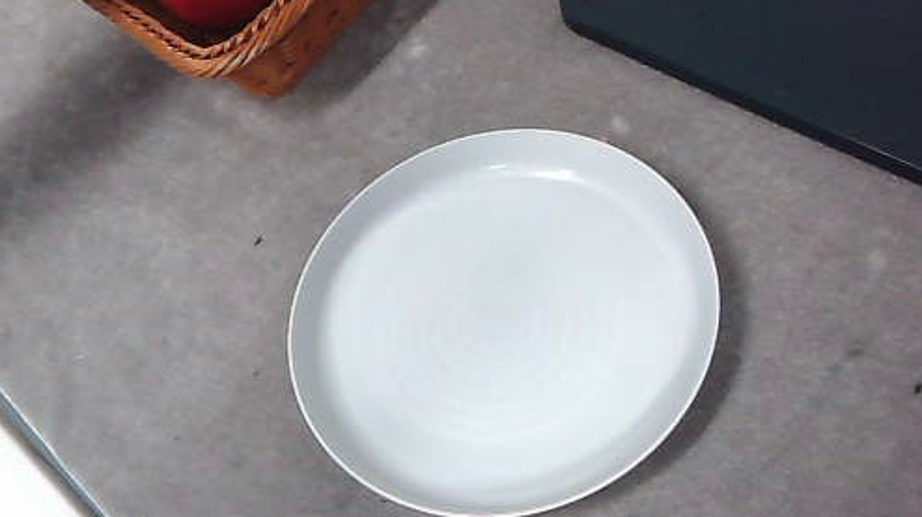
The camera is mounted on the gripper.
Does the plate seen at (504, 321) measure less than 3.3 inches in width? Answer in JSON. Answer: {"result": false}
Please say whether the black tray seen at (796, 10) appears left or right of the plate seen at (504, 321) in the photo. Answer in JSON. Answer: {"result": "right"}
From the tomato seen at (206, 4), in which camera directions and by how much does the black tray seen at (796, 10) lie? Left/right, up/down, forward/back please. (Unit: inches) Positive means right and down and forward. Answer in JSON. Answer: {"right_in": 11.1, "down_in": 1.3, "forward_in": -2.9}
Starting from the plate seen at (504, 321), which way in the image do you go to reach the black tray seen at (796, 10): up or down? Answer in JSON. Answer: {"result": "up"}
